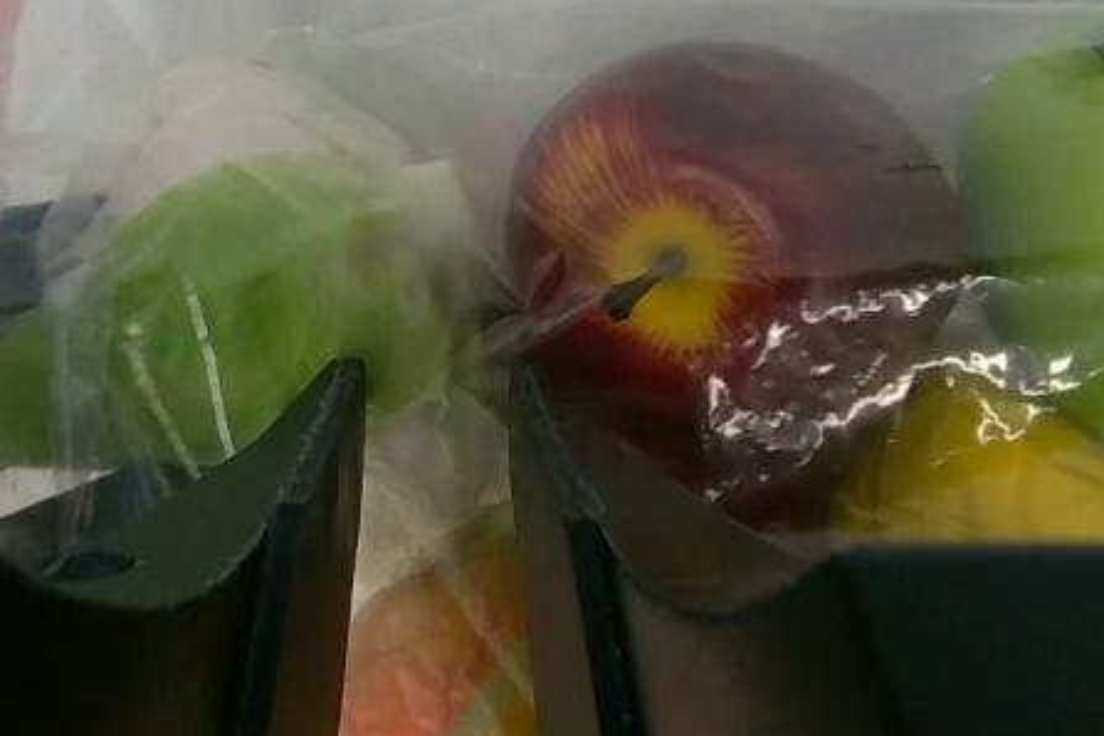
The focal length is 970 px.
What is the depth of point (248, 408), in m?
0.15
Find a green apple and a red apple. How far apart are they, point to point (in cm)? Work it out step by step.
Green apple: pixel (1090, 184), depth ≈ 14.0 cm
Red apple: pixel (734, 228), depth ≈ 14.3 cm
Gap across the image ≈ 5.2 cm
Depth gap = 14.3 - 14.0 = 0.3 cm
Straight-line distance = √(gap across the image² + depth gap²) = √(5.2² + 0.3²) = 5.2 cm
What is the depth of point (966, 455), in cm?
13.6
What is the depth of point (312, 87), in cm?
25.7
